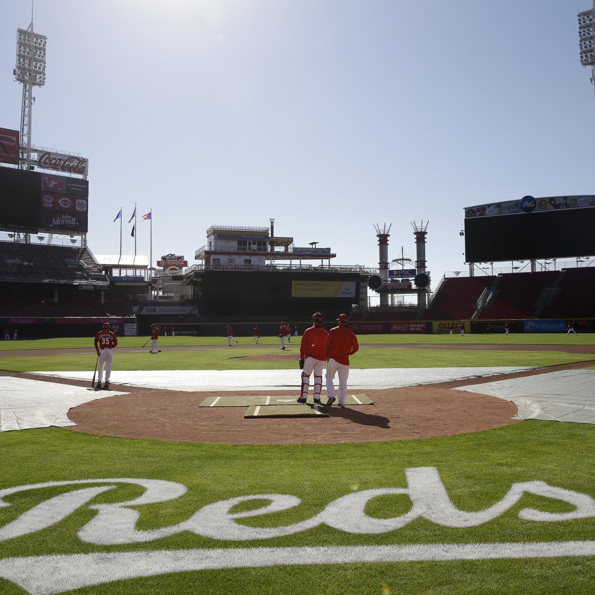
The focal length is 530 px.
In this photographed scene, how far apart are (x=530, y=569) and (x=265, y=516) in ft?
7.41

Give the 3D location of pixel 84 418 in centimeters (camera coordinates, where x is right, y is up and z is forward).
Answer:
(-424, -242, 1050)

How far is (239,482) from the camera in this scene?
236 inches

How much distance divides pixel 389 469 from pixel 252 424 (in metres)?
3.76

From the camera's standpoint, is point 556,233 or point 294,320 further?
point 294,320

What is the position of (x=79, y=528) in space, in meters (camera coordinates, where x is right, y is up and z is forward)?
(-1.91, -2.02, 4.61)

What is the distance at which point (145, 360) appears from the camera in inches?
1061

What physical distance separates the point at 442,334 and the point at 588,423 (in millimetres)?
48917

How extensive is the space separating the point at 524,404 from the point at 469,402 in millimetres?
1173

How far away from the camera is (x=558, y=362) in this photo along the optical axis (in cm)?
2186

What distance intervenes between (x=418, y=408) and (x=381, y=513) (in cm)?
672

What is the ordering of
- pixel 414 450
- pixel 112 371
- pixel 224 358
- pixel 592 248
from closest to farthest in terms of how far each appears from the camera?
pixel 414 450 < pixel 112 371 < pixel 224 358 < pixel 592 248

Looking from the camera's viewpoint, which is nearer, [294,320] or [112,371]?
[112,371]

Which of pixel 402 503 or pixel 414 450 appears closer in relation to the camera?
pixel 402 503

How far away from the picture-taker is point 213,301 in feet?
236

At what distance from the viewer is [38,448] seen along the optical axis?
310 inches

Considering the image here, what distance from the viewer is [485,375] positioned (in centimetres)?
1753

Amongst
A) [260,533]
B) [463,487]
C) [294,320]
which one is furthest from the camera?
[294,320]

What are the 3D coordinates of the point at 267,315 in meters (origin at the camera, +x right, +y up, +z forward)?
(-4.21, -2.55, 73.67)

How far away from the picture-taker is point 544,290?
60058 millimetres

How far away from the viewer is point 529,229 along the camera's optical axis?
61070mm

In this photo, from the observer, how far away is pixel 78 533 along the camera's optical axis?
449 cm

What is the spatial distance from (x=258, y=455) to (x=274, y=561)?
3.44 metres
